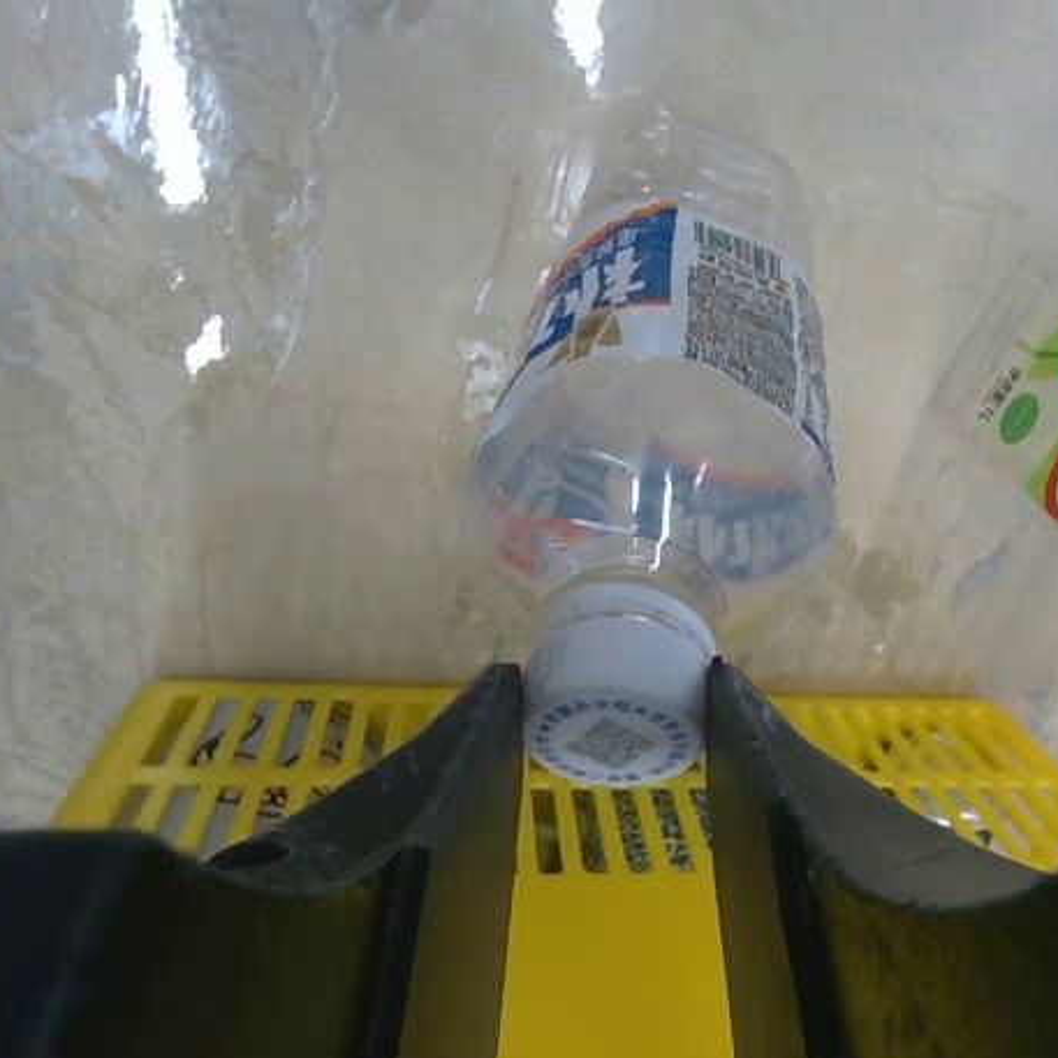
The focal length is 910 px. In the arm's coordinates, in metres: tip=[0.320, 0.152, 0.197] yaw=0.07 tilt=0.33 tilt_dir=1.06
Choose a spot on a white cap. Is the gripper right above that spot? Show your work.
White cap: at (610, 695)
Going straight down, the gripper lands at: (614, 679)
Error right in the picture: about -0.002 m
Error up in the picture: about 0.008 m
Picture right, in the arm's axes = (cos(yaw), sin(yaw)) = (cos(0.07), sin(0.07)) = (0.998, 0.070)
Picture up, in the arm's axes = (-sin(yaw), cos(yaw)) = (-0.070, 0.998)
Move = error right * picture right + error up * picture up = -0.002 * (0.998, 0.070) + 0.008 * (-0.070, 0.998) = (-0.003, 0.008) m
Goal = tip + move = (0.320, 0.152) + (-0.003, 0.008) = (0.317, 0.160) m
Distance to move = sqrt((-0.003)^2 + 0.008^2) = 0.009 m
Lined up (within 0.02 m)? 0.009 < 0.02, so yes
